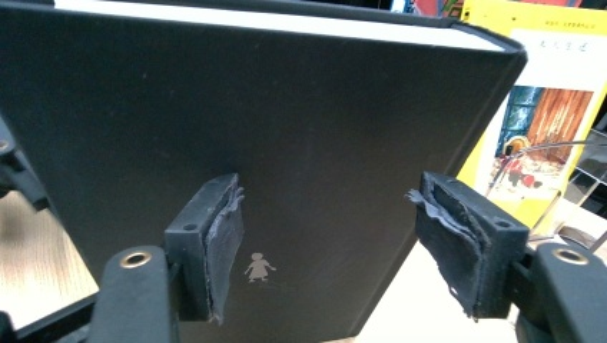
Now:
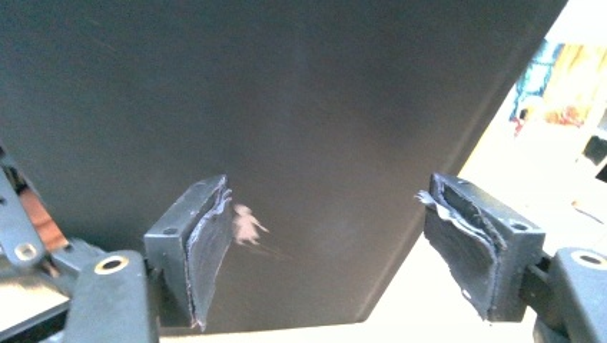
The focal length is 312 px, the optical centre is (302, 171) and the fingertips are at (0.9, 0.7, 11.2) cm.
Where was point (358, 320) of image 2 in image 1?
[351, 334]
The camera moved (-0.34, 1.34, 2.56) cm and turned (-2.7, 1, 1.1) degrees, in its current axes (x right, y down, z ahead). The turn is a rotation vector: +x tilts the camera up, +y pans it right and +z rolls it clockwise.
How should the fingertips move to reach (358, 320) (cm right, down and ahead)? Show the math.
In image 1: (351, 334)
Lens distortion: small
Without the rotation = (351, 334) rotated by (2.7, -1, -1.1) degrees = (347, 314)
Shift in x = 347 - 358 = -11 px
Pixels from centre = 347 - 302 = 45 px
Depth = (focal length · move right - pixels from centre · move ahead) / shift = (312 · (-0.34) - 45 · 2.56) / (-11) = (-106.08 - 115.2) / (-11) = -221.28 / (-11) = 20.1 cm
Right of the camera = (x - centre x) · depth / focal length = (358 - 302) · 20.1 / 312 = 3.6 cm
Down from the camera = (y - centre y) · depth / focal length = (320 - 171) · 20.1 / 312 = 9.6 cm
Offset = (right, down, depth) - fingertips = (3.6, 9.6, 20.1) - (0.9, 0.7, 11.2) = (2.7, 8.9, 8.9) cm
Between the fingers? no
